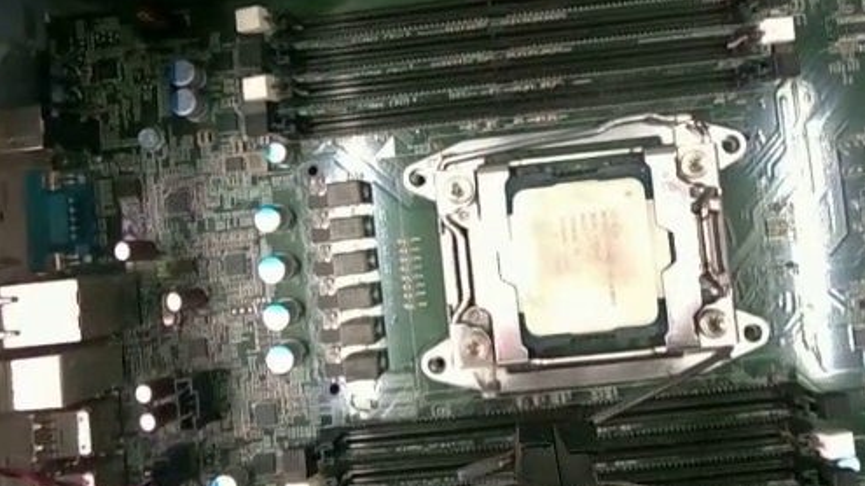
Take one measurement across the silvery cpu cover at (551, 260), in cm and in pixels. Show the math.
Physical span ≈ 8.2 cm
Edge pixels: (445, 274), (724, 238)
Span in the image = √((724 − 445)² + (274 − 238)²) = 281 px
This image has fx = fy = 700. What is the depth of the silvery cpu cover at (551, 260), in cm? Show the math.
Depth = focal length × physical span ÷ span in the image = 700 × 8.2 ÷ 281 = 20.4 cm
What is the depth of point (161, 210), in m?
0.213
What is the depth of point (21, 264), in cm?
19.7
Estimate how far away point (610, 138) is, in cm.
20.7
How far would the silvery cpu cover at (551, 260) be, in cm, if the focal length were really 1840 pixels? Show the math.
Depth = focal length × physical span ÷ span in the image = 1840 × 8.2 ÷ 281 = 53.7 cm
